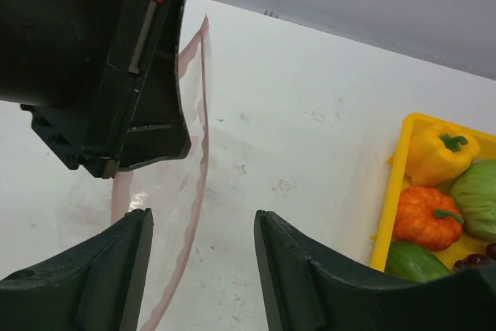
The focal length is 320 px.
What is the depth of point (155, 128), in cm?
18.1
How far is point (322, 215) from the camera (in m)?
0.441
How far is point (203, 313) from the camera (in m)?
0.387
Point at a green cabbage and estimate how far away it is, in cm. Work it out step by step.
Pixel: (485, 190)
Opposite edges: (485, 160), (485, 239)
Span in pixels = 239 - 160 = 79 px
True span ≈ 9.3 cm
Distance = focal length × true span / span in pixels = 320 × 9.3 / 79 = 37.7 cm
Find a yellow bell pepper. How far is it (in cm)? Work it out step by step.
Pixel: (444, 149)
Opposite edges: (423, 131), (455, 177)
Span in pixels = √((455 - 423)² + (177 - 131)²) = 56 px
True span ≈ 6.8 cm
Distance = focal length × true span / span in pixels = 320 × 6.8 / 56 = 38.9 cm
